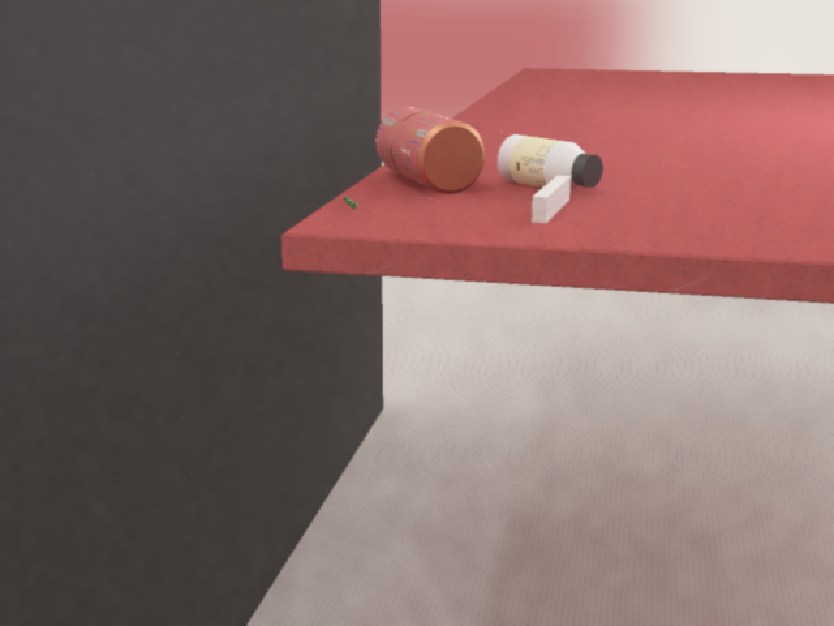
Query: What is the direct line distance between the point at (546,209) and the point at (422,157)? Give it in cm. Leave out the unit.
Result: 14.5
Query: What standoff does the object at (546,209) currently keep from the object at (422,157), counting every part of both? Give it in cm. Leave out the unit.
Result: 7.1
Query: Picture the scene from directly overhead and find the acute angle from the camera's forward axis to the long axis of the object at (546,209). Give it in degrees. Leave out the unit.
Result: 19
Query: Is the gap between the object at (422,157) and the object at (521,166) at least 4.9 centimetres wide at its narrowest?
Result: Nope
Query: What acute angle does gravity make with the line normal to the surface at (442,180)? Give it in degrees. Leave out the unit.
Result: 89
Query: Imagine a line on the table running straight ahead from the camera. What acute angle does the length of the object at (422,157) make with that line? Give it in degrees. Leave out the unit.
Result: 21
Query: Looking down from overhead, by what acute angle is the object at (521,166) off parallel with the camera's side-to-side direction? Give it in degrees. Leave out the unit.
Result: 47
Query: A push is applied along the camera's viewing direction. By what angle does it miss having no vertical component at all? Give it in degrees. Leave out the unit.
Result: 18
